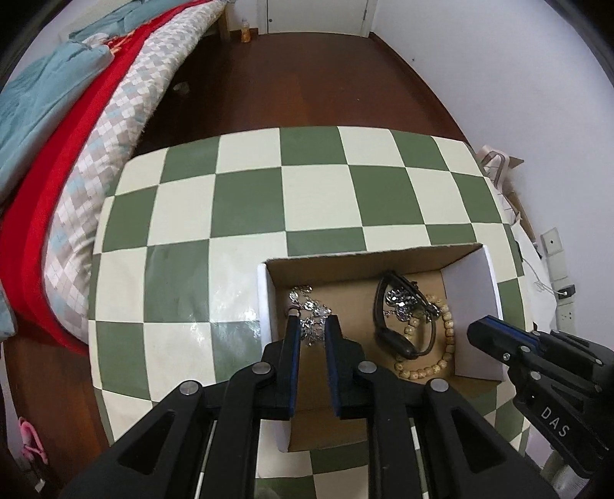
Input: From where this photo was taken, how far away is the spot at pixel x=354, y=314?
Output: 0.200m
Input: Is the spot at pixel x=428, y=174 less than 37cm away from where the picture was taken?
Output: yes
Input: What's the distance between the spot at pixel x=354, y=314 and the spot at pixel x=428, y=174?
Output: 0.201m
